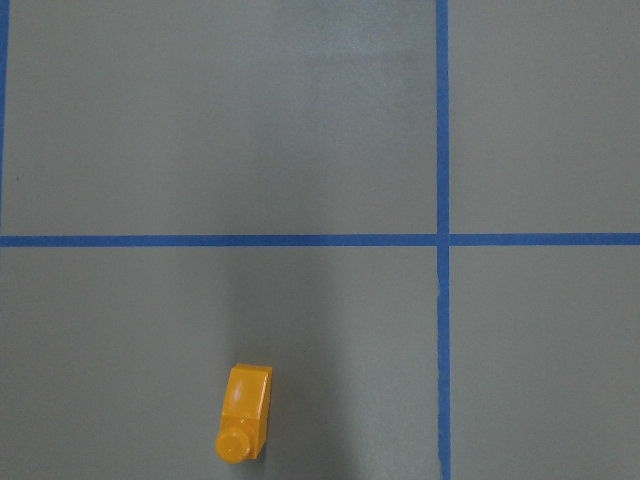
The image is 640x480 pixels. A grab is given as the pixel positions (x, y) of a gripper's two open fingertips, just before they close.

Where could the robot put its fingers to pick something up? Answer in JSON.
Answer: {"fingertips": [[212, 405], [277, 414]]}

